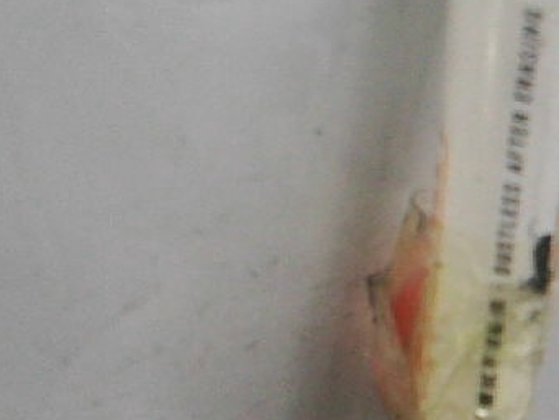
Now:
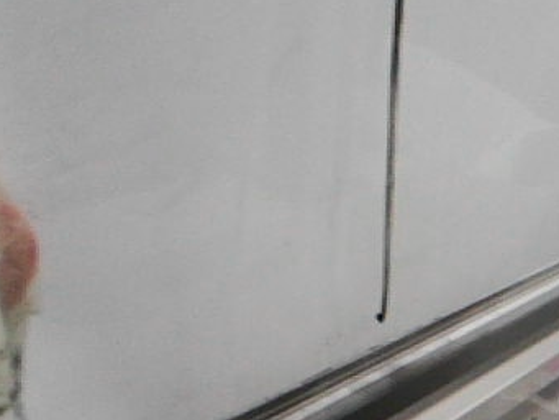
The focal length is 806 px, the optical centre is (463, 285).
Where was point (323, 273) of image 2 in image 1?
out of view
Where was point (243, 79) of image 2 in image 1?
out of view
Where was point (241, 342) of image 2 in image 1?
out of view
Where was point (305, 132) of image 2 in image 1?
out of view
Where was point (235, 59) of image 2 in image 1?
out of view
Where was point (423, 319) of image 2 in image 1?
out of view
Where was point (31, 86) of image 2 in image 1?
out of view
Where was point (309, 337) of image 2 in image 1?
out of view
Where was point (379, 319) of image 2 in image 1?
out of view
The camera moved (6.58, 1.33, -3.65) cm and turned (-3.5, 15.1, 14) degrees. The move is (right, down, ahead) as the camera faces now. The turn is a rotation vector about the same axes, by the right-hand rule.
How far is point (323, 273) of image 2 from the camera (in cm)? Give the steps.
Match in image 1: out of view, so can't triangulate
Depth by eye ≈ 24.9 cm
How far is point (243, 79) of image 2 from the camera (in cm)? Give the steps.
Match in image 1: out of view, so can't triangulate
Depth by eye ≈ 19.9 cm
